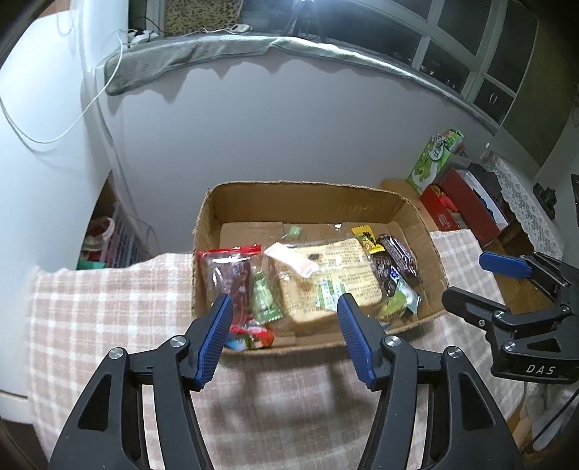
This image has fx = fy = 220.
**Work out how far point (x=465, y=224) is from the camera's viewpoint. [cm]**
64.3 centimeters

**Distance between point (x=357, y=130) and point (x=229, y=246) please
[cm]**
57.3 centimeters

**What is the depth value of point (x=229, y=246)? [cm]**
25.7 centimeters

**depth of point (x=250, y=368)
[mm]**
189 millimeters

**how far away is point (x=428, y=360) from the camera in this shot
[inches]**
2.6 inches

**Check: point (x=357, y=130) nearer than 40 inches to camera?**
yes

